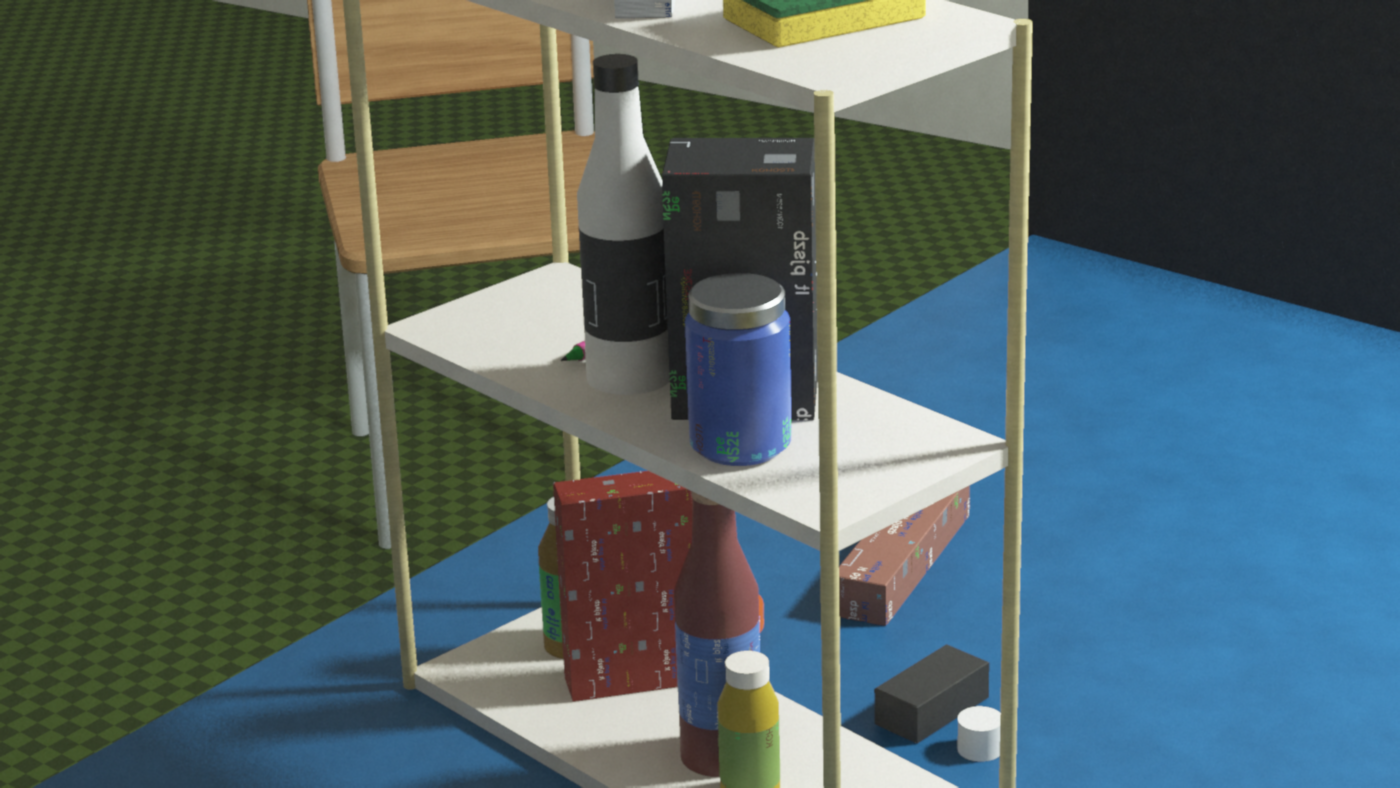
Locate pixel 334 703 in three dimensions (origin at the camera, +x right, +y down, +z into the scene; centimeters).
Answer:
(-28.1, 23.8, 215.9)

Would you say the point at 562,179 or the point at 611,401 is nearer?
the point at 611,401

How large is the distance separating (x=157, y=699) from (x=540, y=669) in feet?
5.50

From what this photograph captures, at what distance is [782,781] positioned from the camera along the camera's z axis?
2018mm

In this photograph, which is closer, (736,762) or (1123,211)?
(736,762)

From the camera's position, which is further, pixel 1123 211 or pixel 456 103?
pixel 456 103

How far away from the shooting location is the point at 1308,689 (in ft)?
7.00

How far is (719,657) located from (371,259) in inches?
14.91

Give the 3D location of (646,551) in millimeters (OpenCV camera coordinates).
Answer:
(-40, 117, 2082)

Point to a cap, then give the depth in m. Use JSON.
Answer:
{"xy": [979, 734], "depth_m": 2.048}

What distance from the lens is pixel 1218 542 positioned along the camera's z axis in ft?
7.70

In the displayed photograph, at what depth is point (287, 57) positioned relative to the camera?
20.035ft

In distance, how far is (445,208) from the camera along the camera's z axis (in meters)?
4.03

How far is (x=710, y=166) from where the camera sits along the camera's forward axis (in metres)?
1.83

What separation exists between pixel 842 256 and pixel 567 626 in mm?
2964

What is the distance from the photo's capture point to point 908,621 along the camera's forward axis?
2244 millimetres

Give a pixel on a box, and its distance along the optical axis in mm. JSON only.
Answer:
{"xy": [742, 232], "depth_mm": 1833}

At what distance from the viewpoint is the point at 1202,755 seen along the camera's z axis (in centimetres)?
205.7

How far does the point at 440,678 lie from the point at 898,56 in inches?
28.27
